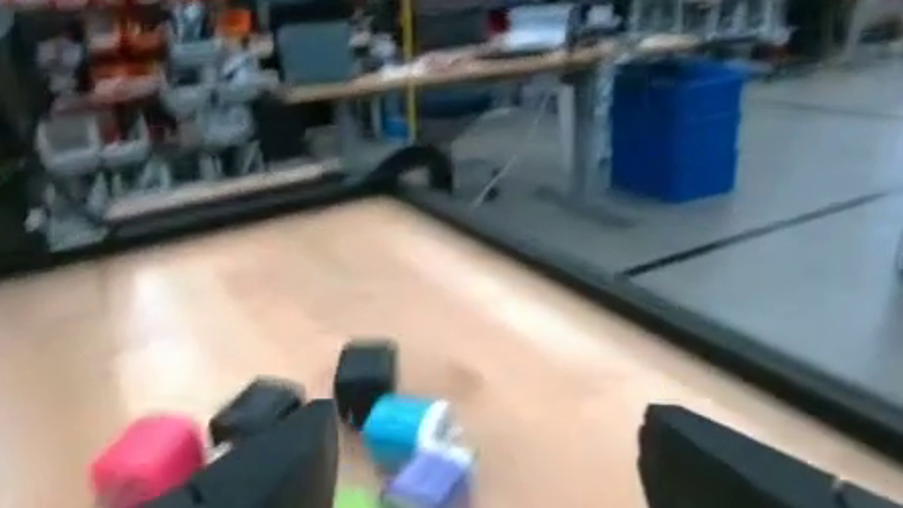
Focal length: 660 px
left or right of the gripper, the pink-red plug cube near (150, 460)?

left

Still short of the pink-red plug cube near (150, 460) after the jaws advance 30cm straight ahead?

No

